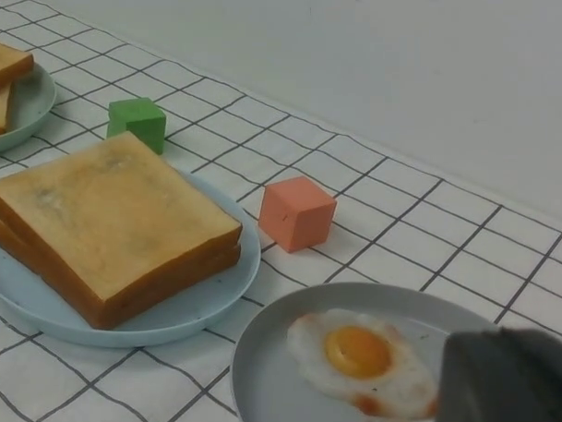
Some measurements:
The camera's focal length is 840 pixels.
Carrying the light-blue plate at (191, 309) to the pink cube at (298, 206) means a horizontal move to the right in the frame.
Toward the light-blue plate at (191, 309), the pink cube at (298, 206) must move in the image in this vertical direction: down.
